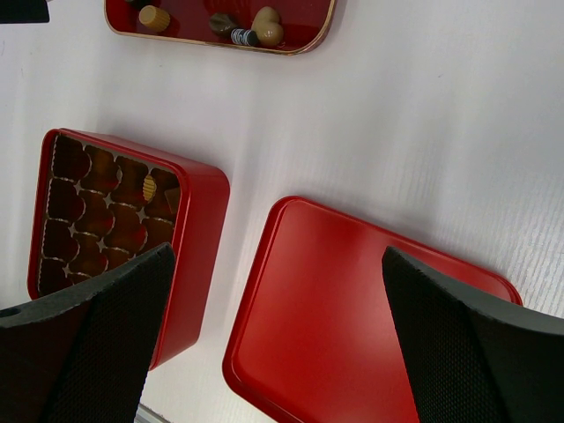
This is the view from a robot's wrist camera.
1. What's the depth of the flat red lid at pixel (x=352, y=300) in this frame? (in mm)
about 264 millimetres
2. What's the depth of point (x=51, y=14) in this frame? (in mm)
about 401 millimetres
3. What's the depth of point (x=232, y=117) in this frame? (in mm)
about 303 millimetres
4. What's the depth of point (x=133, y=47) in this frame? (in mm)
about 349 millimetres
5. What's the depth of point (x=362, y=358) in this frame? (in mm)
about 263 millimetres
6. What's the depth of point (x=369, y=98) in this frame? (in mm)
about 251 millimetres
